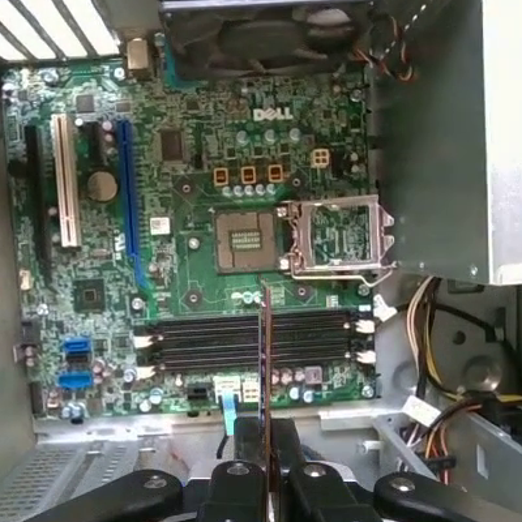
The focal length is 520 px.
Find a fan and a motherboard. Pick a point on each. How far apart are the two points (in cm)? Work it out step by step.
Fan: pixel (234, 26), depth ≈ 23.1 cm
Motherboard: pixel (153, 183), depth ≈ 35.1 cm
Offset in the image plane ≈ 7.0 cm
Depth offset = 35.1 − 23.1 = 12.0 cm
Distance = √(offset in the image plane² + depth offset²) = √(7.0² + 12.0²) = 13.9 cm
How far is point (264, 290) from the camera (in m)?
0.36
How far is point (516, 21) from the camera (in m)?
0.20
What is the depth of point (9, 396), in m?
0.34
